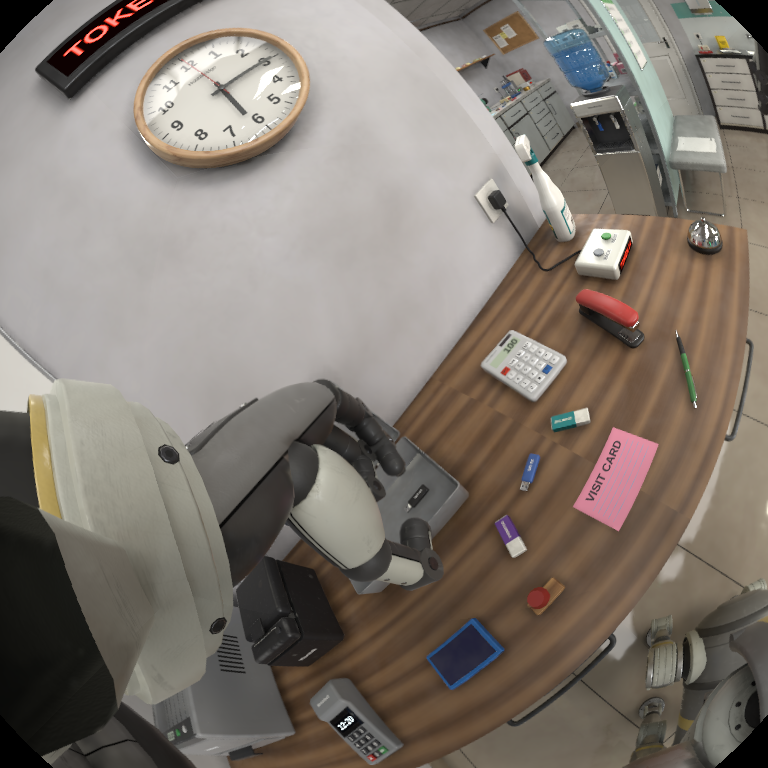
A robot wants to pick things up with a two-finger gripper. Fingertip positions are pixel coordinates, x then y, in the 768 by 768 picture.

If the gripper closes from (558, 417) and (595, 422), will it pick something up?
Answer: No

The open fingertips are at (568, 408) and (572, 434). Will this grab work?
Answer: Yes

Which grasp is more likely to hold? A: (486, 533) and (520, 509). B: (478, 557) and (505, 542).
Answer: A

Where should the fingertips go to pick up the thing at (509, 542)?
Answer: [[498, 545], [525, 528]]

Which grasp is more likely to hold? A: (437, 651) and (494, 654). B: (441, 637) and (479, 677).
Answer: B

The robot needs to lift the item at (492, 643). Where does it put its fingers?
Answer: [[446, 633], [483, 676]]

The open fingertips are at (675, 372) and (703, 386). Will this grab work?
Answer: No

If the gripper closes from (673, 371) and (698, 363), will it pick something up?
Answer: Yes

